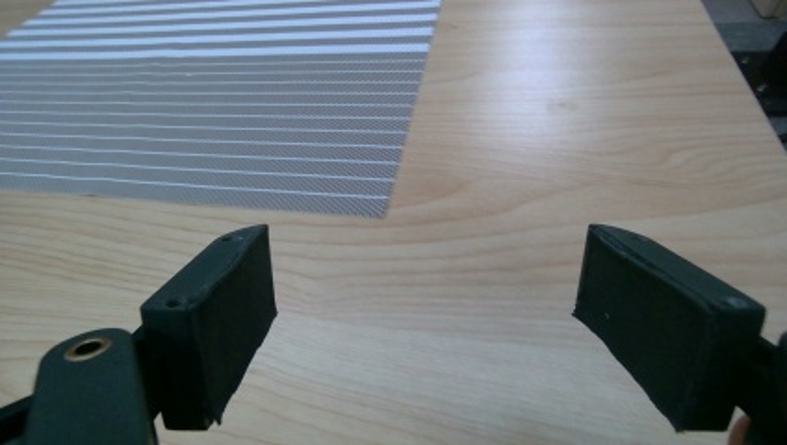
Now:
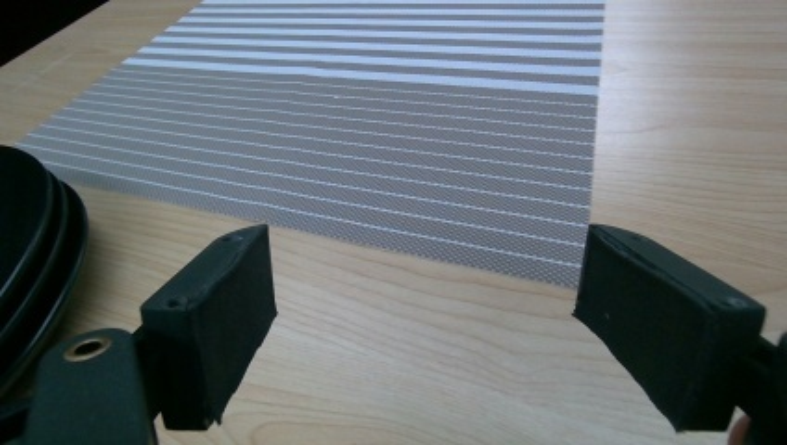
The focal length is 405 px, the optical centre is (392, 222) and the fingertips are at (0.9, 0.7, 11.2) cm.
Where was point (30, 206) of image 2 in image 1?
out of view
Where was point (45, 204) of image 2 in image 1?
out of view
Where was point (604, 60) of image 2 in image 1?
[438, 20]
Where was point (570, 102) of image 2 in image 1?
[404, 59]
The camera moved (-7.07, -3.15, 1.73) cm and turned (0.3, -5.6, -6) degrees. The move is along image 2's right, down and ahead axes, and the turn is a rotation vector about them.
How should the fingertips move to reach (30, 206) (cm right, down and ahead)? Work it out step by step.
Match in image 1: out of view, so can't triangulate
Estimated depth ≈ 20.5 cm
Right of the camera ≈ -18.5 cm
Down from the camera ≈ -0.8 cm
Offset = (right, down, depth) - fingertips = (-18.5, -0.8, 20.5) - (0.9, 0.7, 11.2) = (-19.4, -1.5, 9.3) cm
Between the fingers? no
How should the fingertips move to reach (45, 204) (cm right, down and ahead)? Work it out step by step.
Match in image 1: out of view, so can't triangulate
Estimated depth ≈ 20.3 cm
Right of the camera ≈ -17.6 cm
Down from the camera ≈ -0.9 cm
Offset = (right, down, depth) - fingertips = (-17.6, -0.9, 20.3) - (0.9, 0.7, 11.2) = (-18.5, -1.6, 9.1) cm
Between the fingers? no
